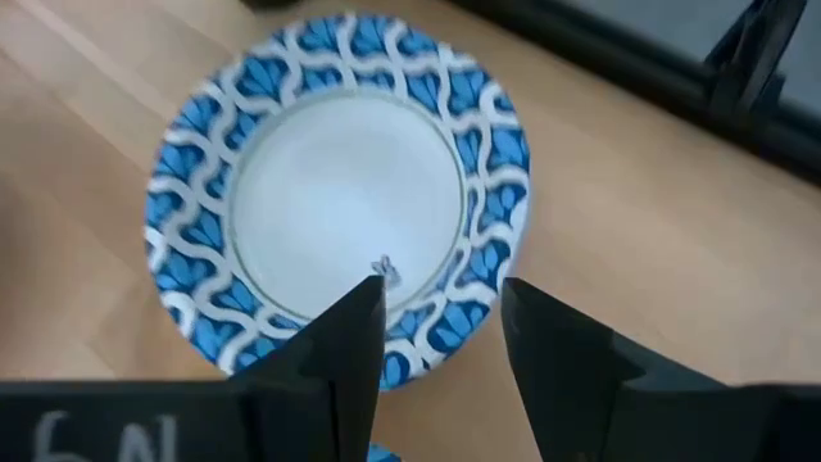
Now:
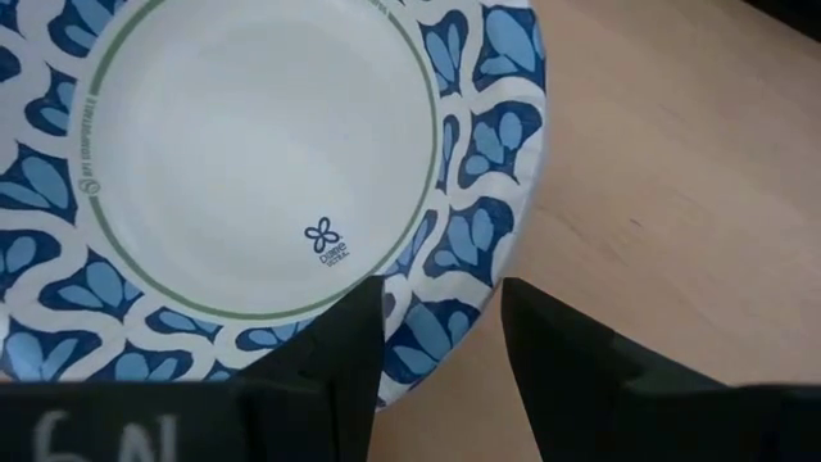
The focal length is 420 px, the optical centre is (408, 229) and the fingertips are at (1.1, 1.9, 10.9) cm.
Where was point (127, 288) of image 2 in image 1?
[254, 299]
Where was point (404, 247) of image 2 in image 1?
[441, 273]
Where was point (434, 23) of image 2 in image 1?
[462, 133]
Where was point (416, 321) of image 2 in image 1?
[450, 314]
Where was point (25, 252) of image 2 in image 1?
[199, 270]
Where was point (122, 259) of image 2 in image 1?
[250, 282]
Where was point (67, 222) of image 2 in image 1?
[220, 255]
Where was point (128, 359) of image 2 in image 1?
[262, 341]
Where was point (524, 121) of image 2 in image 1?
[516, 191]
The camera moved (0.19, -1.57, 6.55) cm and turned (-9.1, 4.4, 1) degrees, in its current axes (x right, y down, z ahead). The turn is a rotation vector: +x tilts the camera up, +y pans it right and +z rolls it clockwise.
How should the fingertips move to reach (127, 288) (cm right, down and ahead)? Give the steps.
Match in image 1: (254, 299)
Lens distortion: small
Corrected for the turn = (254, 299) rotated by (9.1, -4.4, -1) degrees = (219, 236)
Parallax in x = 219 - 127 = 92 px
Pixels from centre = 219 - 408 = -189 px
Depth = (focal length * move right - pixels from centre * move ahead) / parallax = (420 * 0.19 - (-189) * 6.55) / 92 = (79.8 - (-1237.95)) / 92 = 1317.75 / 92 = 14.3 cm
Right of the camera = (x - centre x) * depth / focal length = (127 - 408) * 14.3 / 420 = -9.6 cm
Down from the camera = (y - centre y) * depth / focal length = (288 - 229) * 14.3 / 420 = 2.0 cm
From the fingertips = (right, down, depth) - fingertips = (-9.6, 2.0, 14.3) - (1.1, 1.9, 10.9) = (-10.7, 0.1, 3.4) cm
Between the fingers? no
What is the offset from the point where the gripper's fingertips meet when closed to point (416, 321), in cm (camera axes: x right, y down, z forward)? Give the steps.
Match in image 1: (450, 314)
Lens distortion: small
Corrected for the turn = (450, 314) rotated by (9.1, -4.4, -1) degrees = (418, 245)
Parallax in y = 245 - 321 = -76 px
Pixels from centre = 245 - 229 = 16 px
Depth = (focal length * move down - pixels from centre * move ahead) / parallax = (420 * (-1.57) - 16 * 6.55) / (-76) = (-659.4 - 104.8) / (-76) = -764.2 / (-76) = 10.1 cm
Right of the camera = (x - centre x) * depth / focal length = (416 - 408) * 10.1 / 420 = 0.2 cm
Down from the camera = (y - centre y) * depth / focal length = (321 - 229) * 10.1 / 420 = 2.2 cm
From the fingertips = (right, down, depth) - fingertips = (0.2, 2.2, 10.1) - (1.1, 1.9, 10.9) = (-0.9, 0.3, -0.8) cm
Between the fingers? yes
